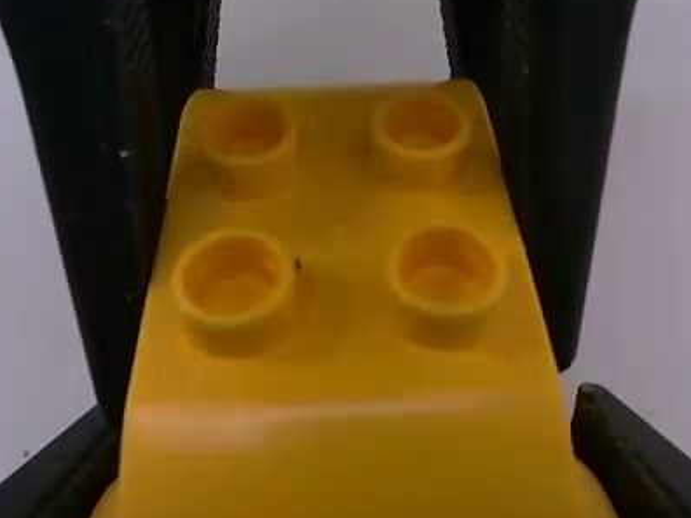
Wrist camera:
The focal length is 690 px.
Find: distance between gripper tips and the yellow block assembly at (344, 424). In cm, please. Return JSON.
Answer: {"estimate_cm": 4.9}
